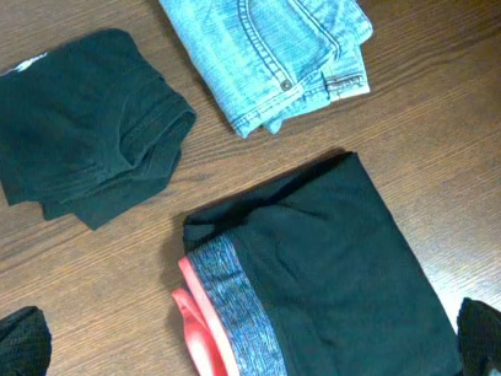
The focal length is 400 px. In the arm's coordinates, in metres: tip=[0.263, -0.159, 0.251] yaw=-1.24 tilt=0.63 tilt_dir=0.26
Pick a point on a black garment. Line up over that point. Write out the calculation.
Black garment: pixel (86, 118)
Where the gripper would land: (223, 282)
Error right in the picture ≈ -0.118 m
Error up in the picture ≈ 0.134 m
Picture right, in the arm's axes = (cos(yaw), sin(yaw)) = (cos(-1.24), sin(-1.24)) = (0.325, -0.946)
Picture up, in the arm's axes = (-sin(yaw), cos(yaw)) = (0.946, 0.325)
Move = error right · picture right + error up · picture up = -0.118 · (0.325, -0.946) + 0.134 · (0.946, 0.325) = (0.088, 0.155) m
Target = tip + move = (0.263, -0.159) + (0.088, 0.155) = (0.351, -0.004) m
Distance to move = √(0.088² + 0.155²) = 0.178 m
Lined up to begin with (within 0.02 m)? 0.178 ≥ 0.02, so no
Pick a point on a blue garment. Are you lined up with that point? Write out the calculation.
Blue garment: pixel (271, 23)
Where the gripper would land: (223, 282)
Error right in the picture ≈ 0.039 m
Error up in the picture ≈ 0.222 m
Picture right, in the arm's axes = (cos(yaw), sin(yaw)) = (cos(-1.24), sin(-1.24)) = (0.325, -0.946)
Picture up, in the arm's axes = (-sin(yaw), cos(yaw)) = (0.946, 0.325)
Move = error right · picture right + error up · picture up = 0.039 · (0.325, -0.946) + 0.222 · (0.946, 0.325) = (0.223, 0.035) m
Target = tip + move = (0.263, -0.159) + (0.223, 0.035) = (0.486, -0.124) m
Distance to move = √(0.223² + 0.035²) = 0.226 m
Lined up (within 0.02 m)? 0.226 ≥ 0.02, so no
